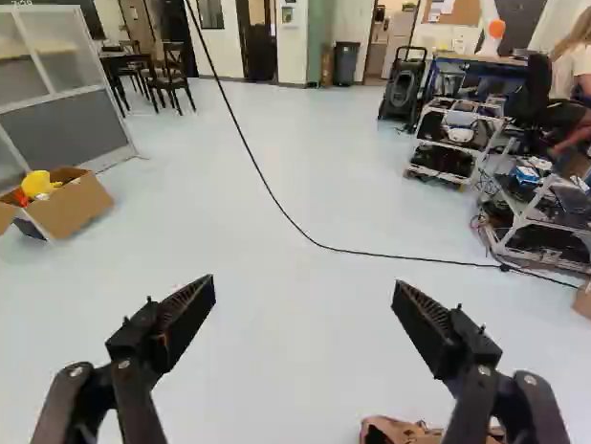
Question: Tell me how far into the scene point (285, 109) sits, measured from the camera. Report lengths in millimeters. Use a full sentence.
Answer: Point (285, 109) appears at a camera distance of 4181 millimeters.

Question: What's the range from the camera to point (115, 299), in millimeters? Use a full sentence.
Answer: Point (115, 299) has a depth from the camera of 1150 millimeters.

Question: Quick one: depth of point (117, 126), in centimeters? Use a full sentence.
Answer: From where the picture was taken, point (117, 126) is about 217.6 centimeters away.

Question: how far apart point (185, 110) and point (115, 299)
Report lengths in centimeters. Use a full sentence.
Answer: A string stretched from point (185, 110) to point (115, 299) would measure 386.9 centimeters.

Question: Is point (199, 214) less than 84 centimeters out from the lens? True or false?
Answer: False.

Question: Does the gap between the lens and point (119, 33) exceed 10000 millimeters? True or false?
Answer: False.

